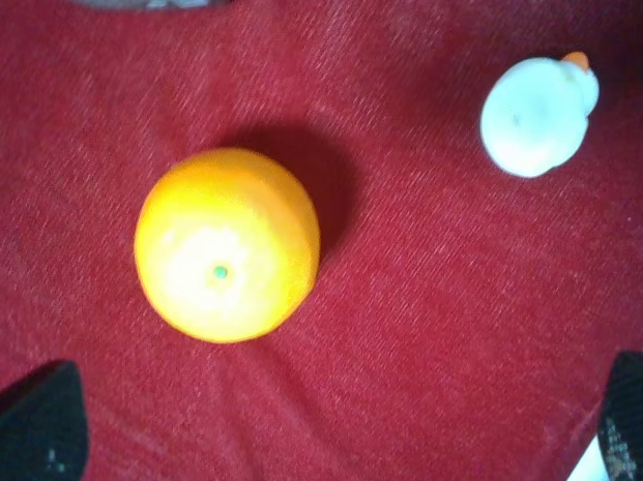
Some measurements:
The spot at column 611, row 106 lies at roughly 11.6 inches from the camera.
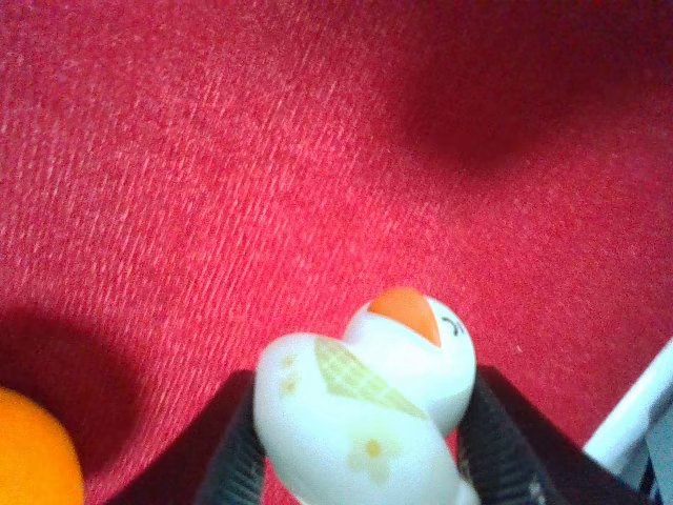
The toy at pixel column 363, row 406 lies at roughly 3.7 inches from the camera.
